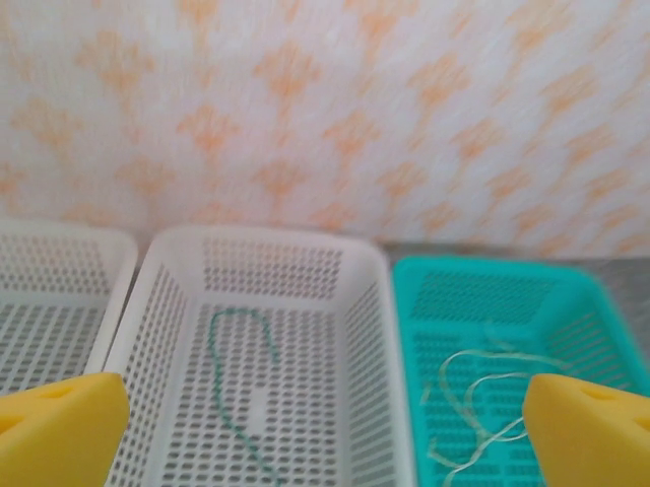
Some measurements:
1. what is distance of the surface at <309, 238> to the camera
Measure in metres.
0.468m
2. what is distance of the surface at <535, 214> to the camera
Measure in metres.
0.552m
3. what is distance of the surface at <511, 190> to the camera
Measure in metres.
0.508m
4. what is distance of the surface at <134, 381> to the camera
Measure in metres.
0.367m
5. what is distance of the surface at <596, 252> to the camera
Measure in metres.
0.650m
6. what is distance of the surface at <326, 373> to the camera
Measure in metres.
0.468m
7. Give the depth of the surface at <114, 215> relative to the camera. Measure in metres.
0.454m
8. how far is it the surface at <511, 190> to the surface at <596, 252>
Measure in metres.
0.266m
